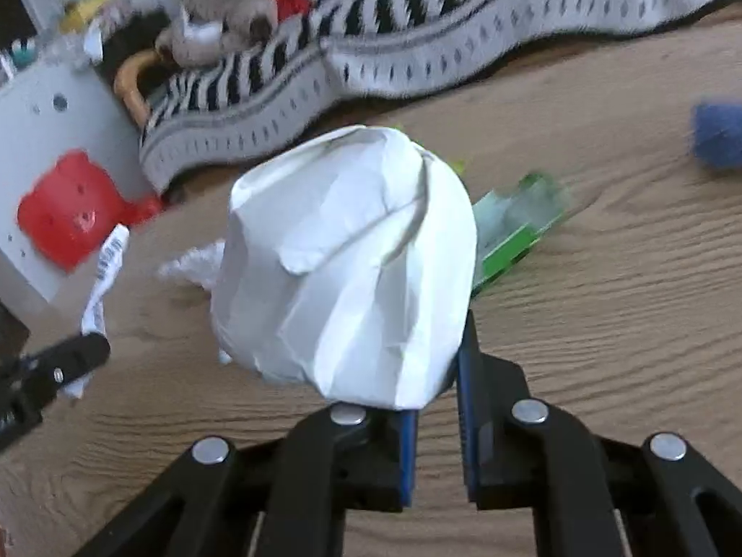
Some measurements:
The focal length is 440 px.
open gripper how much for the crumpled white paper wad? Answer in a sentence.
It's about 2.2 inches across.
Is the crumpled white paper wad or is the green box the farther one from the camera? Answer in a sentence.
The green box is deeper.
